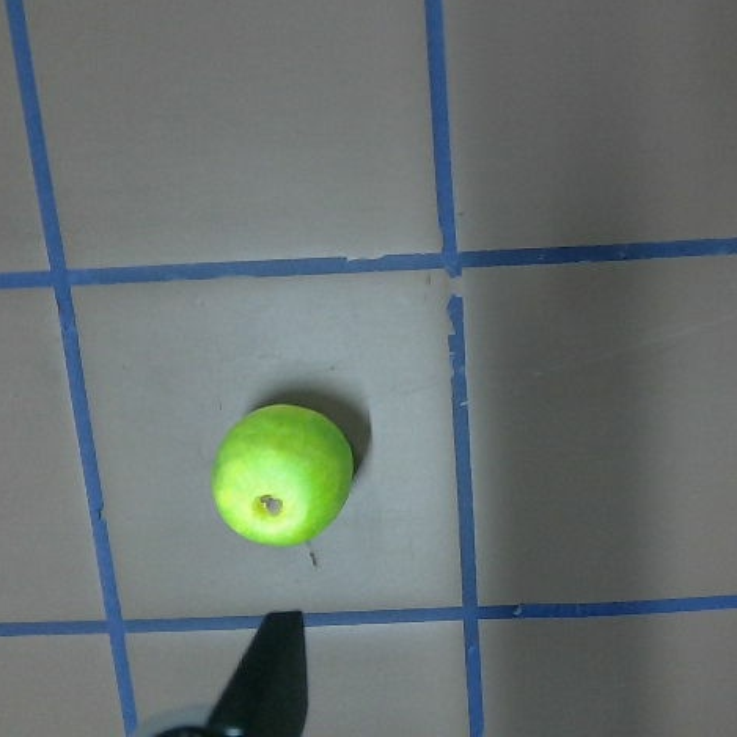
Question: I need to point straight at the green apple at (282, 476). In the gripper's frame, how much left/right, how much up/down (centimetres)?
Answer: Left 11.5 centimetres; down 3.2 centimetres.

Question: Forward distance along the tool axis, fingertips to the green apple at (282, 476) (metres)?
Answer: 0.236 metres.

